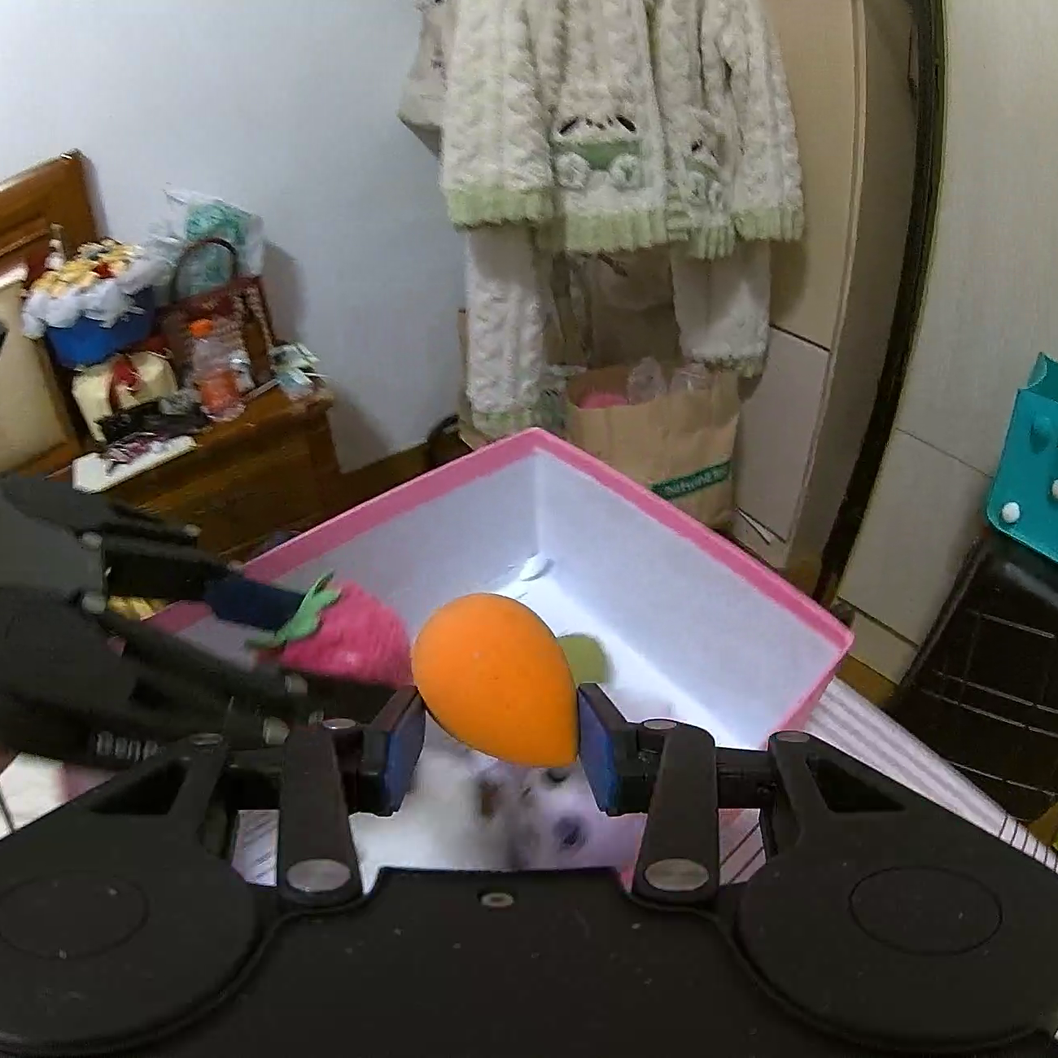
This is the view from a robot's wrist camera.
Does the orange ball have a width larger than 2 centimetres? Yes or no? yes
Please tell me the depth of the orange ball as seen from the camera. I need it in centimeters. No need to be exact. 13 centimetres
